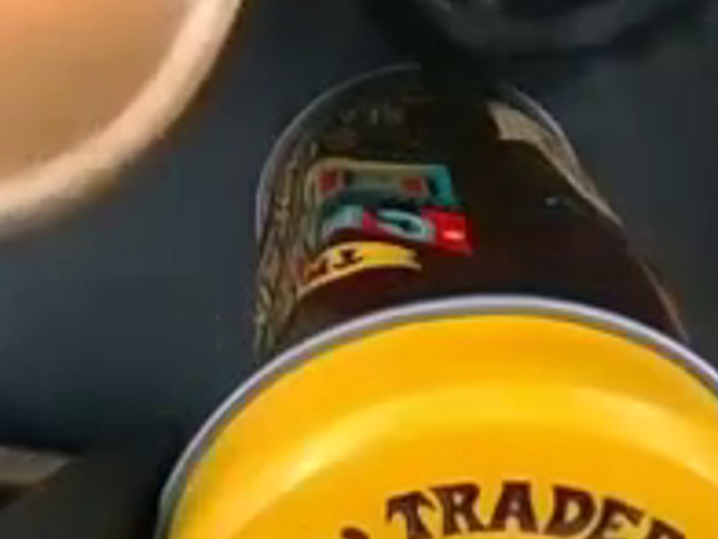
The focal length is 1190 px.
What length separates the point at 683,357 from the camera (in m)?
0.085

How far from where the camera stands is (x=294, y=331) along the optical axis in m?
0.094

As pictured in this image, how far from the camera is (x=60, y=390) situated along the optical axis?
0.245 m

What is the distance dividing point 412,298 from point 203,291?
0.513 feet

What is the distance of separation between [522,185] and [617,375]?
46 millimetres

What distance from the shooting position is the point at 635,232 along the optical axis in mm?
243

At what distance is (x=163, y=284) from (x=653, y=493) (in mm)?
173

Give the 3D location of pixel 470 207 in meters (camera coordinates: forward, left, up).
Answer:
(0.112, -0.010, 0.006)

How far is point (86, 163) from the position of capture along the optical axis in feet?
0.387

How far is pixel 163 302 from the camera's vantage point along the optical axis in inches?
9.46

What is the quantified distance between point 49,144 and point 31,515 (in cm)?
4.6

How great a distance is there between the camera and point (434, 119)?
153 millimetres

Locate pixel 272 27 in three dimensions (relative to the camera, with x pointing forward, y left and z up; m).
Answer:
(0.223, 0.016, 0.045)

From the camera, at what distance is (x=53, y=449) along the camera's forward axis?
249 mm

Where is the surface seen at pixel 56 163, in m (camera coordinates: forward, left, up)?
(0.118, 0.030, 0.011)

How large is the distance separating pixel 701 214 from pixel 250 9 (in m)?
0.100

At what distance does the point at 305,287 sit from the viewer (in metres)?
0.102
